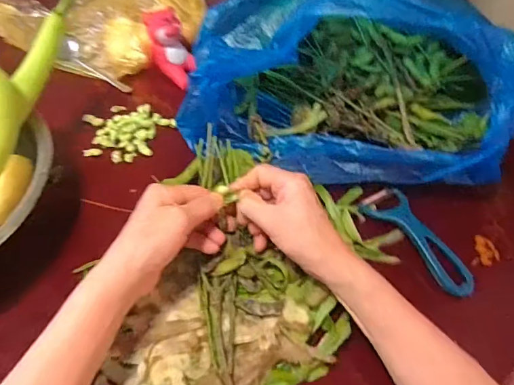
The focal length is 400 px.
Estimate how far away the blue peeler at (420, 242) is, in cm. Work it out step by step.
Edges: (371, 196), (473, 291)
Real size ≈ 16.1 cm
Size in the image = √((473 − 371)² + (291 − 196)²) = 139 px
Depth = focal length × real size / size in the image = 400 × 16.1 / 139 = 46.3 cm
